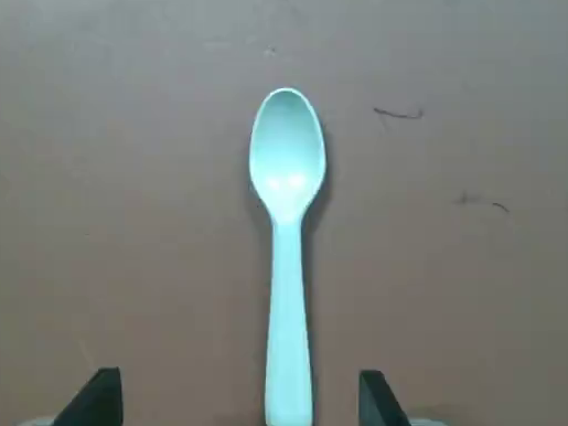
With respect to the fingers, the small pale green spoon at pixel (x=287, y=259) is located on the right.
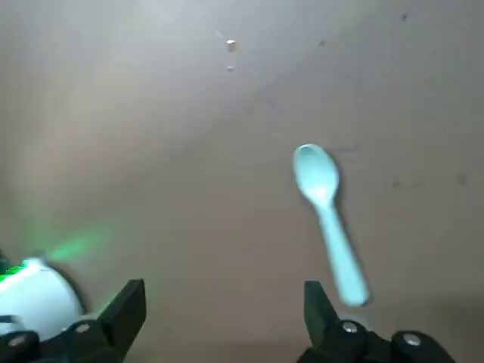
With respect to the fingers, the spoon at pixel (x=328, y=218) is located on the right.
